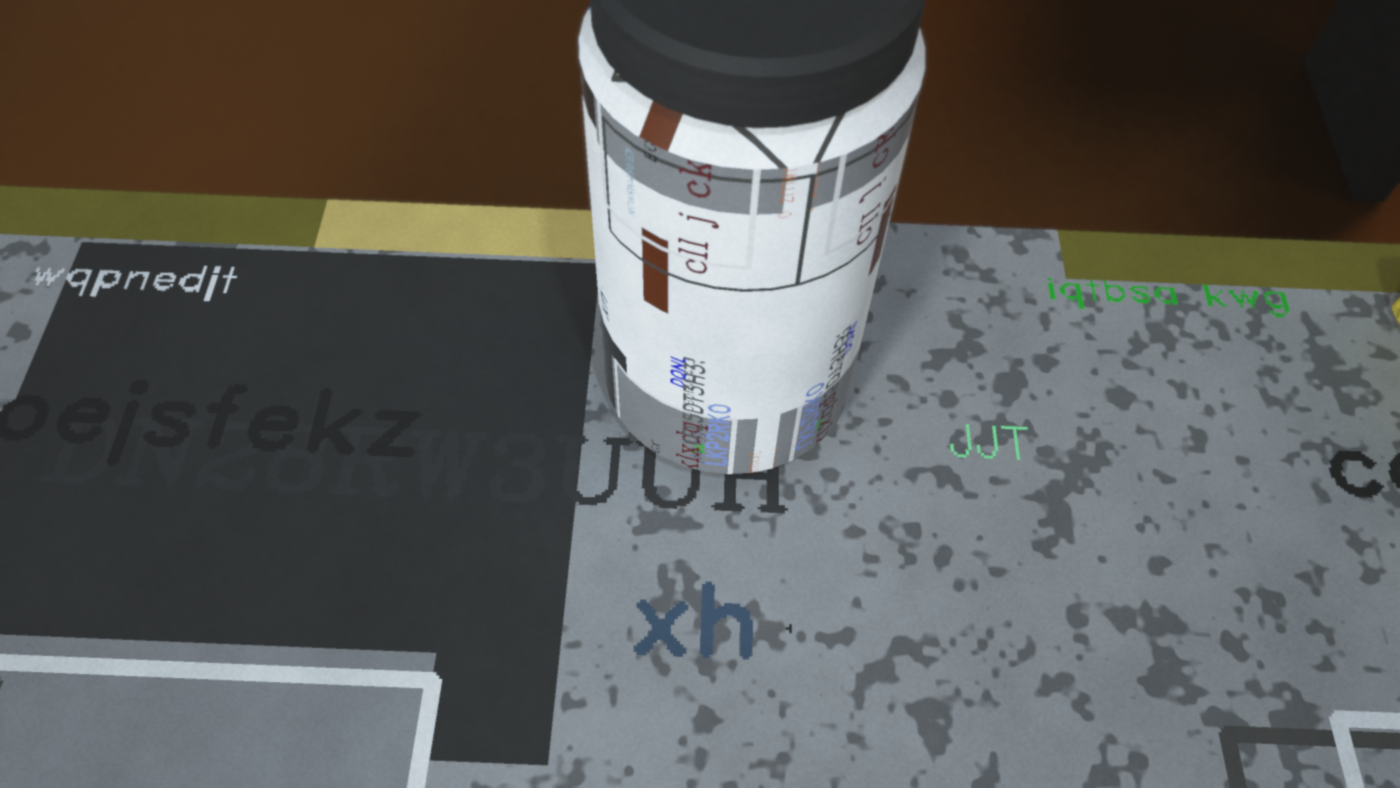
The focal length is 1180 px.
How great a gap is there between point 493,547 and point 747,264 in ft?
0.343

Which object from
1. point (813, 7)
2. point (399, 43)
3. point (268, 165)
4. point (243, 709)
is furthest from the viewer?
point (399, 43)

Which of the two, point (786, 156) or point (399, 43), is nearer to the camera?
point (786, 156)

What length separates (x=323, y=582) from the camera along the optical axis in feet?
0.909

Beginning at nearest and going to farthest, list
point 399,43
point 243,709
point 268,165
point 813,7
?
point 813,7
point 243,709
point 268,165
point 399,43

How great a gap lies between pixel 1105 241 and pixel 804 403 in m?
0.126

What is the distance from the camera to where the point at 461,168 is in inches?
50.69

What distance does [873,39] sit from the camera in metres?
0.191

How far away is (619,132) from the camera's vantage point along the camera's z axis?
8.20 inches

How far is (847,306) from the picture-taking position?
0.248 m

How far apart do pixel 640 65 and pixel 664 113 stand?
10 millimetres

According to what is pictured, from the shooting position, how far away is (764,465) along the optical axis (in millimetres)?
288

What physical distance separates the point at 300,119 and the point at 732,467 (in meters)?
1.178

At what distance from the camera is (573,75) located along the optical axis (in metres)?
1.372

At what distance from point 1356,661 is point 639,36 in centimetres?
21.6

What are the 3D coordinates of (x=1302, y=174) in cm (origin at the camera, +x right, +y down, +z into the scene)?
(66.9, -24.4, 131.1)

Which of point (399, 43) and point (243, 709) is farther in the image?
point (399, 43)

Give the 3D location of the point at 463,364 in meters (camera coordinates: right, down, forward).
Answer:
(-0.062, -0.008, 0.312)

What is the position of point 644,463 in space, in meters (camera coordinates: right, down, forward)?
(-0.014, 0.017, 0.297)

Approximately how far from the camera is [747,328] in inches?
9.41

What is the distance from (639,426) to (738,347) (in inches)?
2.04

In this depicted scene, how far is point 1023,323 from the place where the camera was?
32.4 centimetres
